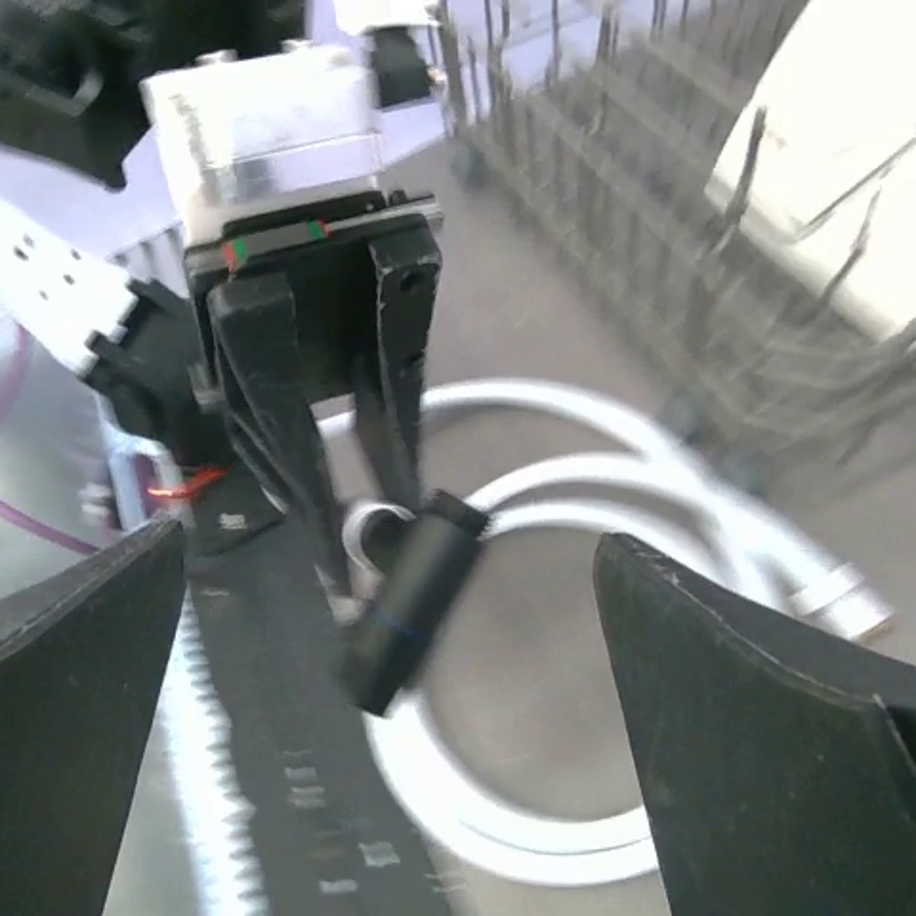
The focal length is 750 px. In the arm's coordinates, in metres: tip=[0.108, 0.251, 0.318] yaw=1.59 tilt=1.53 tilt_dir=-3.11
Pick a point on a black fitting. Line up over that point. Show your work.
Black fitting: at (390, 640)
Where the gripper would land: (496, 840)
Error right in the image ≈ -0.011 m
Error up in the image ≈ 0.007 m
Image right, in the arm's axes = (cos(yaw), sin(yaw)) = (cos(1.59), sin(1.59)) = (-0.019, 1.000)
Image up, in the arm's axes = (-sin(yaw), cos(yaw)) = (-1.000, -0.019)
Move = error right × image right + error up × image up = -0.011 × (-0.019, 1.000) + 0.007 × (-1.000, -0.019) = (-0.007, -0.011) m
New position = tip + move = (0.108, 0.251) + (-0.007, -0.011) = (0.101, 0.240) m
Distance to move = √((-0.007)² + (-0.011)²) = 0.013 m
Already lined up (within 0.02 m)? 0.013 < 0.02, so yes
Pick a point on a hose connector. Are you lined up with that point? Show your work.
Hose connector: at (840, 602)
Where the gripper would land: (496, 840)
Error right in the image ≈ 0.191 m
Error up in the image ≈ 0.103 m
Image right, in the arm's axes = (cos(yaw), sin(yaw)) = (cos(1.59), sin(1.59)) = (-0.019, 1.000)
Image up, in the arm's axes = (-sin(yaw), cos(yaw)) = (-1.000, -0.019)
Move = error right × image right + error up × image up = 0.191 × (-0.019, 1.000) + 0.103 × (-1.000, -0.019) = (-0.107, 0.189) m
New position = tip + move = (0.108, 0.251) + (-0.107, 0.189) = (0.001, 0.440) m
Distance to move = √((-0.107)² + 0.189²) = 0.217 m
Lined up (within 0.02 m)? 0.217 ≥ 0.02, so no
